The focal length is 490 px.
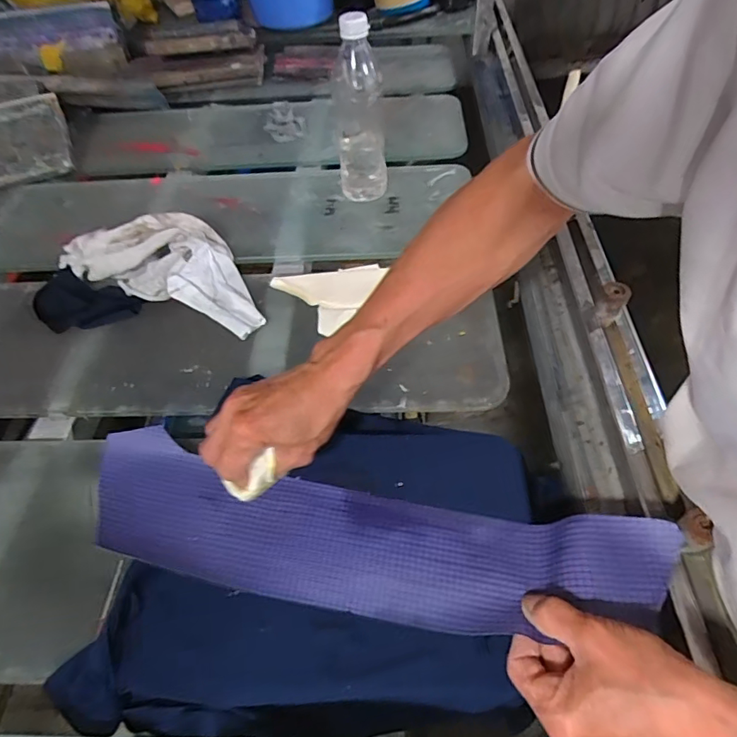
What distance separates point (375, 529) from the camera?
1.265 feet

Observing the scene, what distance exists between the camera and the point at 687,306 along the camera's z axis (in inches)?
10.76

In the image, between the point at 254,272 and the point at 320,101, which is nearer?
the point at 254,272

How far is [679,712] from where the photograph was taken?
0.252 metres

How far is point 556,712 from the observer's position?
279mm

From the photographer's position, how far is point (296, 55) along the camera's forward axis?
0.915 metres

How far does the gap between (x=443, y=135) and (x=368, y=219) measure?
0.729 feet

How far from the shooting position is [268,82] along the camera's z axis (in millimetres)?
879

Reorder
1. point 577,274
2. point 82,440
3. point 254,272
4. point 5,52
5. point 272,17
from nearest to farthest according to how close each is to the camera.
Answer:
point 82,440 → point 577,274 → point 254,272 → point 5,52 → point 272,17

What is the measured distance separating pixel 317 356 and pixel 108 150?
2.139ft

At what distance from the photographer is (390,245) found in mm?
598

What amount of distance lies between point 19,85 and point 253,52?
0.385 metres

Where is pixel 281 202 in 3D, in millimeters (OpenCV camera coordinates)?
(-118, -225, 667)

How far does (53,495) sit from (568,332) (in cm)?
50.2

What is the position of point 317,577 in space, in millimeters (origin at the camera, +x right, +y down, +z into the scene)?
(-38, 156, 368)

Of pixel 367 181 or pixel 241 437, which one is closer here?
pixel 241 437

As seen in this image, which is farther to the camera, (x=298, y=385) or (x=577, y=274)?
(x=577, y=274)

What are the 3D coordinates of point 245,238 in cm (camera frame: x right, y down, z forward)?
(-15.7, -16.5, 62.4)

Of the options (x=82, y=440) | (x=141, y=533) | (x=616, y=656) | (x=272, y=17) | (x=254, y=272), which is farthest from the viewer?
(x=272, y=17)

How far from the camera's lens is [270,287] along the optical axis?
56.8 cm

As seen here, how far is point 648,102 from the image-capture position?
0.781ft

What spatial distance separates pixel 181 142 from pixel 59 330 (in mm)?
416

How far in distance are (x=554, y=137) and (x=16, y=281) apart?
63.0cm
